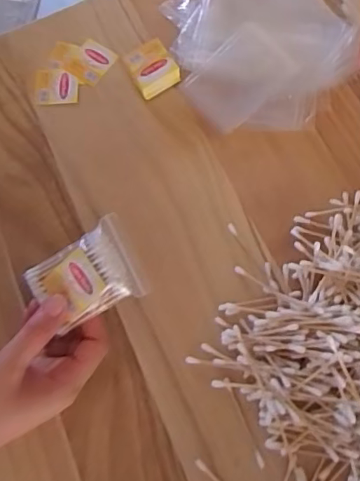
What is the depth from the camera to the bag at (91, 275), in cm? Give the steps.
Edge pixels: (35, 300), (131, 252)
Actual size across the line of sight ≈ 8.1 cm
Size in pixels = sqrt((131 - 35)^2 + (300 - 252)^2) = 107 px
Focal length ≈ 500 px
Depth = focal length * actual size / size in pixels = 500 * 8.1 / 107 = 37.9 cm
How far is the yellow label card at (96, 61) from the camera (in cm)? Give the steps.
Edge pixels: (91, 40), (91, 83)
Actual size across the line of sight ≈ 4.5 cm
Size in pixels = 83 - 40 = 43 px
Depth = focal length * actual size / size in pixels = 500 * 4.5 / 43 = 52.3 cm
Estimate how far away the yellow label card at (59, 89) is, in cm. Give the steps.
Edge pixels: (35, 87), (79, 87)
Actual size across the line of sight ≈ 4.4 cm
Size in pixels = 79 - 35 = 44 px
Depth = focal length * actual size / size in pixels = 500 * 4.4 / 44 = 50.0 cm
